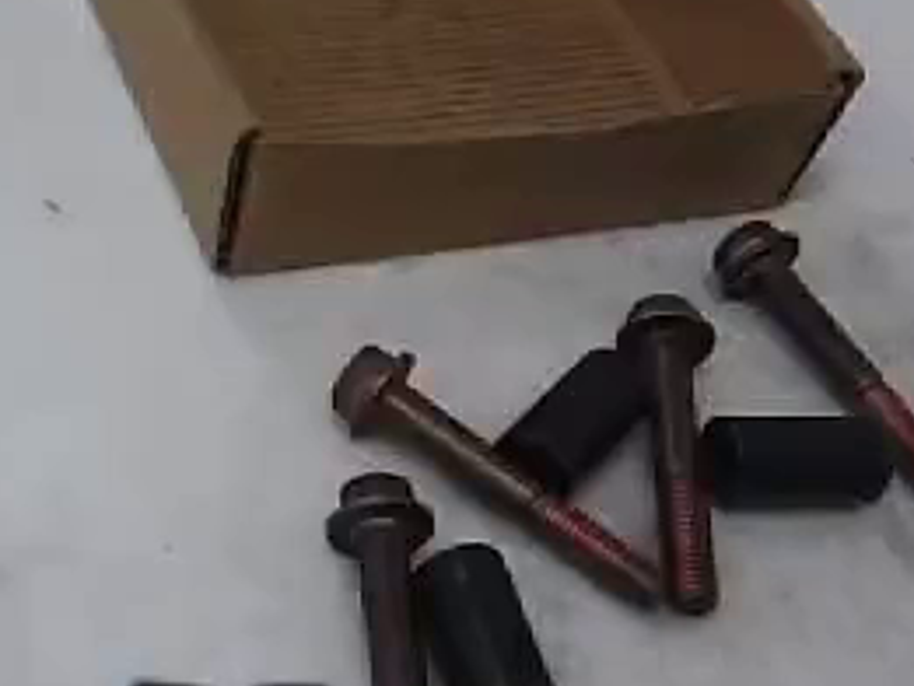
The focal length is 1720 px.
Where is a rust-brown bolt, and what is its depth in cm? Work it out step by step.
Location: (376, 397)
Edges: (347, 364), (624, 600)
Apparent size = sqrt((624 - 347)^2 + (600 - 364)^2) = 364 px
Physical size: about 6.9 cm
Distance from the camera = focal length * physical size / apparent size = 1720 * 6.9 / 364 = 32.6 cm
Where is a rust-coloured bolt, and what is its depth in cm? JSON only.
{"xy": [758, 274], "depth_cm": 38.3}
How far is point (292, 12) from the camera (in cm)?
44.4
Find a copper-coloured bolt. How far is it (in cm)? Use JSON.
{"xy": [667, 334], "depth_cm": 36.1}
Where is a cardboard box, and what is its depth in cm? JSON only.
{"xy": [425, 1], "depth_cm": 45.5}
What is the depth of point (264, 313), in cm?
36.8
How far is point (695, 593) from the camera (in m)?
0.322
